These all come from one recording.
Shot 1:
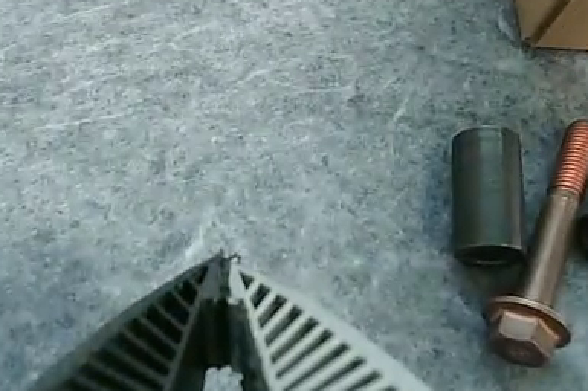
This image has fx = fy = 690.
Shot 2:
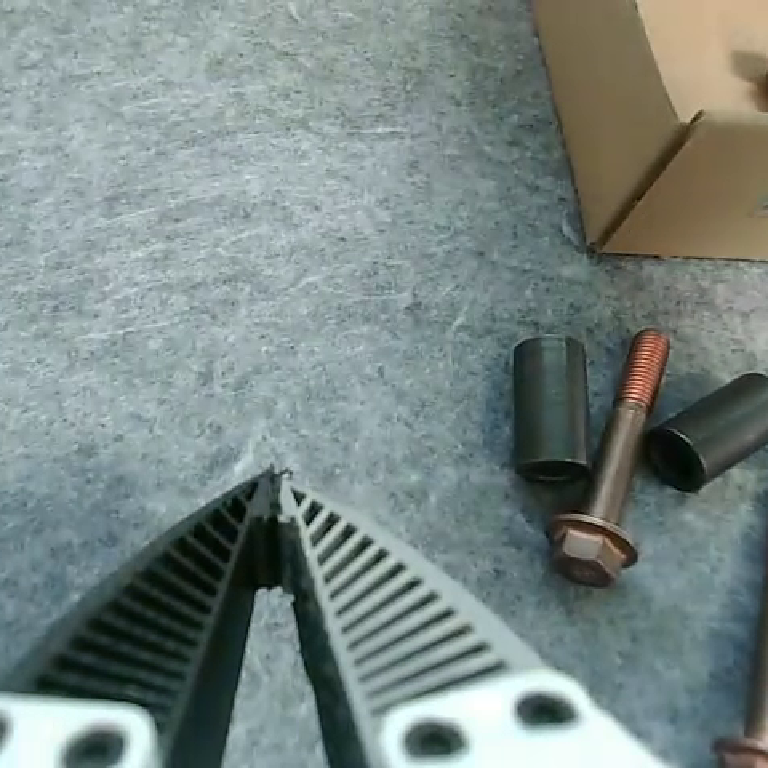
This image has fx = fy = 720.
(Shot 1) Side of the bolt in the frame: right.
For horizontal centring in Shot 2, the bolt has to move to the left.
